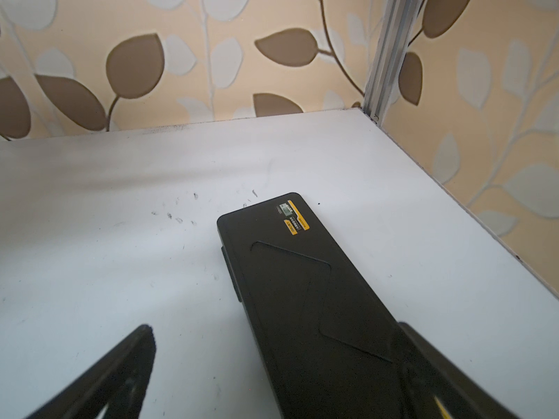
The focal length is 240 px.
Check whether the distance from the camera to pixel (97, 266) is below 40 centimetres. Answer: Yes.
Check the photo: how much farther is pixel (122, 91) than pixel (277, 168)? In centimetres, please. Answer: 5.0 centimetres.
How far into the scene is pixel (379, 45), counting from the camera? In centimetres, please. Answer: 41.4 centimetres.
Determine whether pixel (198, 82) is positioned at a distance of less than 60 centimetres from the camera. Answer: Yes.
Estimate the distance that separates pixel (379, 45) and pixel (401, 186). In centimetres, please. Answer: 25.3 centimetres.
